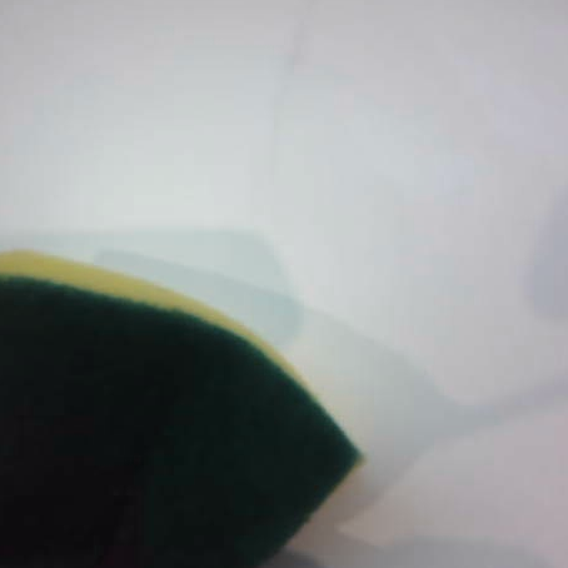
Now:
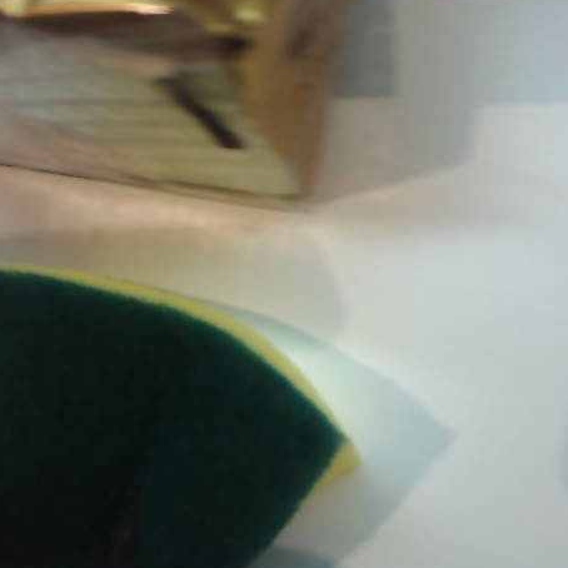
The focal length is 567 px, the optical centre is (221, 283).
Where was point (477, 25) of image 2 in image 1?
out of view
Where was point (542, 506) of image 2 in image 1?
out of view
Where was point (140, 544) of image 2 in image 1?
on the gripper
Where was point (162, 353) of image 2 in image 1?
moved
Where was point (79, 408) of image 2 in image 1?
moved
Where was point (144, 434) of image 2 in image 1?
moved
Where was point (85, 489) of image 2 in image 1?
moved
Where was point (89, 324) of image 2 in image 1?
moved
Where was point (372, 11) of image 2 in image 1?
out of view
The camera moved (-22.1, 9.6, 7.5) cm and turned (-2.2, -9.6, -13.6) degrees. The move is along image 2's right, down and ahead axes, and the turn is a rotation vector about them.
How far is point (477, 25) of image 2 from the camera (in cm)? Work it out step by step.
In image 1: out of view, so can't triangulate
Estimated depth ≈ 9.6 cm
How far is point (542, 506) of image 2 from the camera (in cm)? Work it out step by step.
In image 1: out of view, so can't triangulate
Estimated depth ≈ 7.9 cm
